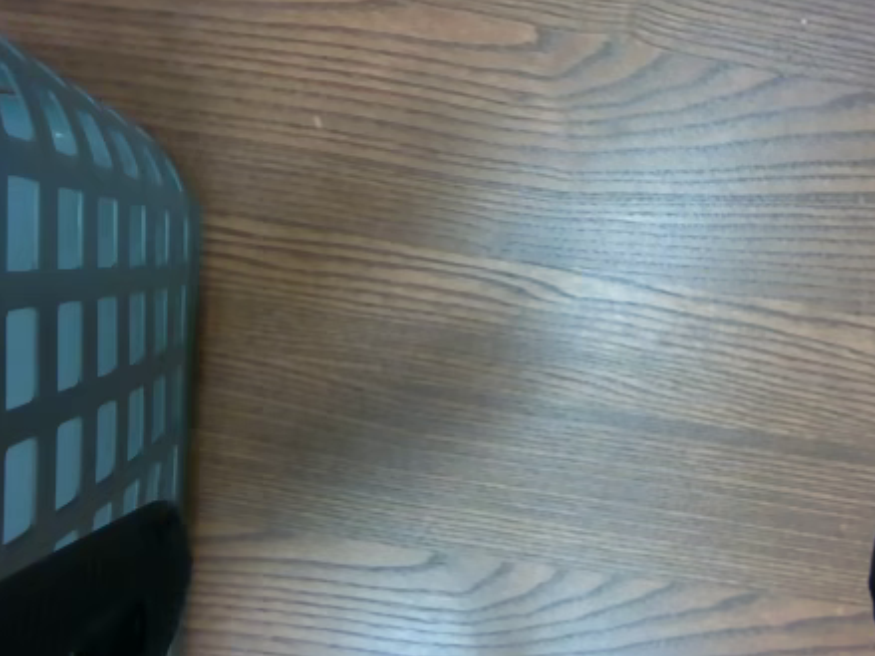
left or right the grey plastic basket located at 42,216 ... left
vertical aim offset for the grey plastic basket located at 42,216, gripper frame (millimetres; positive means down) ... -17
